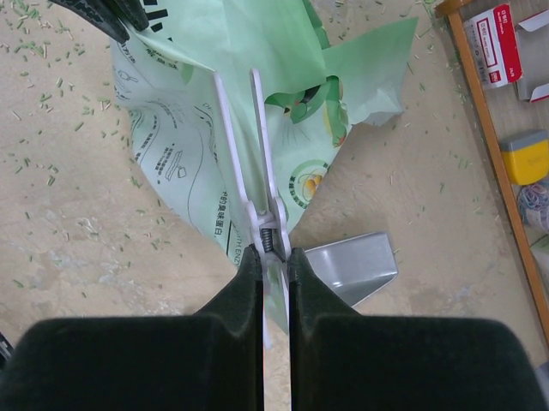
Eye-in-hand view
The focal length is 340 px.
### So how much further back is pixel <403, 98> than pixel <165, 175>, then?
~80 mm.

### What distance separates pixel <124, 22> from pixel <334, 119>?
~150 mm.

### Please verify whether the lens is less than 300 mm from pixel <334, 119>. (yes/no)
Yes.

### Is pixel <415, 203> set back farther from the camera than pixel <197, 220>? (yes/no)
Yes.

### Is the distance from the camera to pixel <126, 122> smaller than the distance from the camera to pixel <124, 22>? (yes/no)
No.

